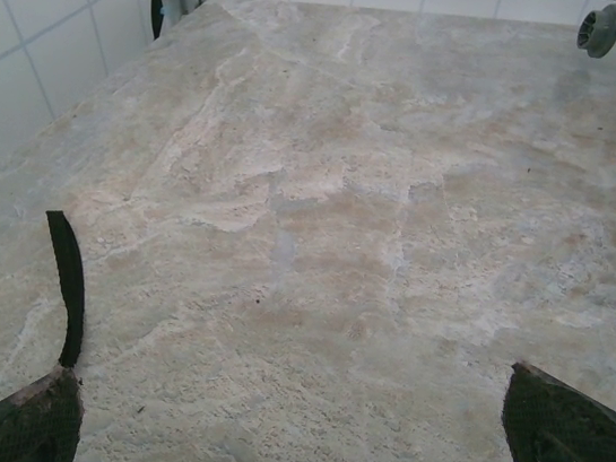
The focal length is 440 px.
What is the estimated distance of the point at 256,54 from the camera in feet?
1.184

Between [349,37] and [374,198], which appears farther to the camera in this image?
[349,37]

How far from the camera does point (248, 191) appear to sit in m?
0.231

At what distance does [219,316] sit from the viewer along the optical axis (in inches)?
6.79

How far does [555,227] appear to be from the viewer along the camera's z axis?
21.6 centimetres

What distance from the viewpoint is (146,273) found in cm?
18.8

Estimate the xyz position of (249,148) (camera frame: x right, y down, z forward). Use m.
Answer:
(-0.035, -0.048, 0.260)

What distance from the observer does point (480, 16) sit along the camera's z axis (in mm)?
472

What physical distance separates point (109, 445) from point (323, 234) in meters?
0.121

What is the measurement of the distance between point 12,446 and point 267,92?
278 millimetres

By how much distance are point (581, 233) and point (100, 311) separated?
21.8cm

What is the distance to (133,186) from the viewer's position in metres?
0.232

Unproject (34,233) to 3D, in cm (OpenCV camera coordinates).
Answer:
(-13.1, 0.1, 20.4)

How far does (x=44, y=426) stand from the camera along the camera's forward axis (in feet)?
0.259

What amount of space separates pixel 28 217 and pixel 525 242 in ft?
0.784

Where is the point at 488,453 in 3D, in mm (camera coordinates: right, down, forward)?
(56, 69, 138)

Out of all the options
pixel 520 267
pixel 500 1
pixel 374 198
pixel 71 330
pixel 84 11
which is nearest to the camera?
pixel 71 330

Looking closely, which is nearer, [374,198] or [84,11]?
[374,198]

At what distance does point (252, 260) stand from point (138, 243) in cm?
5.4

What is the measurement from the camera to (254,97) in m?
0.307

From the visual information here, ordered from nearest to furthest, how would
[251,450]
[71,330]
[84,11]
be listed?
[251,450] → [71,330] → [84,11]

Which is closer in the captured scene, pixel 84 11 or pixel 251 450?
pixel 251 450

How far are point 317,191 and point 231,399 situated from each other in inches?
4.66
